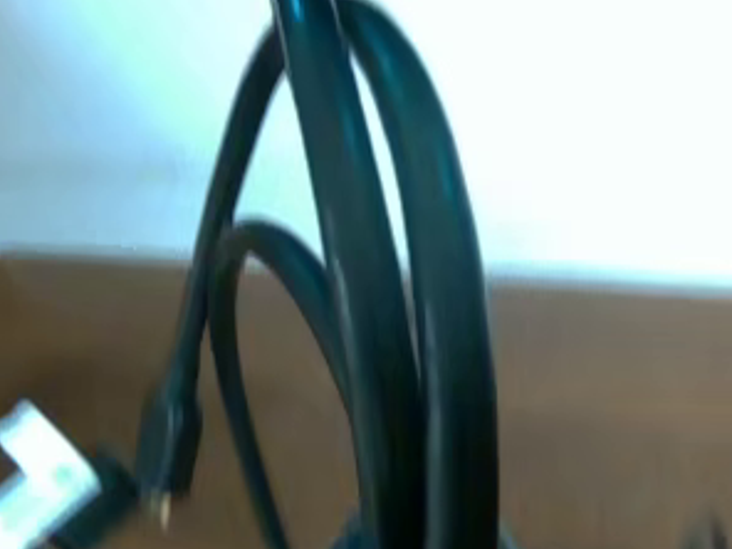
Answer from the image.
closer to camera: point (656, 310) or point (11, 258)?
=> Point (656, 310).
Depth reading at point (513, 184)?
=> 66.2 cm.
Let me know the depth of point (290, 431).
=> 70.7 cm.
